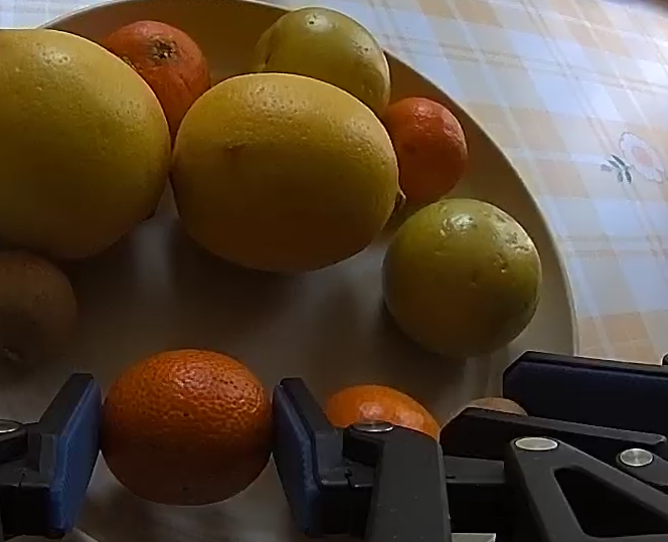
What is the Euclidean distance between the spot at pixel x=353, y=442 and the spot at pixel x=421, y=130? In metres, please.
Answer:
approximately 0.149 metres
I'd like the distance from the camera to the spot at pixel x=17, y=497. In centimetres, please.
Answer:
approximately 9.1 centimetres
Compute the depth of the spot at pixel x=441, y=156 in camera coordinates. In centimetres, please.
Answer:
approximately 24.3 centimetres
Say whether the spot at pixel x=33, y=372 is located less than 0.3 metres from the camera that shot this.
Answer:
yes
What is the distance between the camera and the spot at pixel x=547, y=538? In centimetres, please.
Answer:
approximately 7.7 centimetres
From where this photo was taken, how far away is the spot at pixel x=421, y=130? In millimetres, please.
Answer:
approximately 241 millimetres
